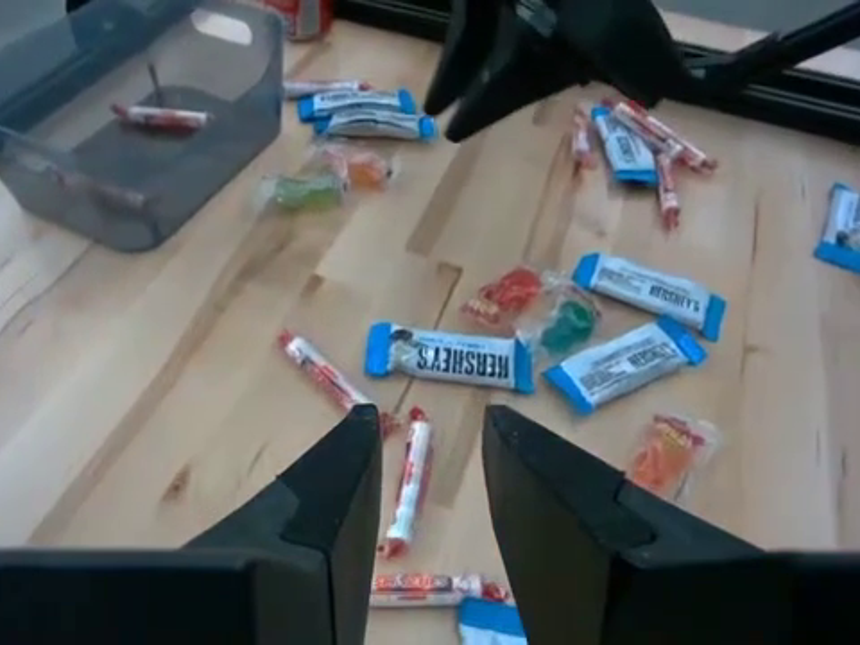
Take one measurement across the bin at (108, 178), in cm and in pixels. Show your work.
Physical span ≈ 20.9 cm
Edge pixels: (7, 185), (282, 39)
Span in pixels = √((282 − 7)² + (185 − 39)²) = 311 px
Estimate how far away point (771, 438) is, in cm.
31.2
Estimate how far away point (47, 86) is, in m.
0.41
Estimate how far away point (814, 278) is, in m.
0.39
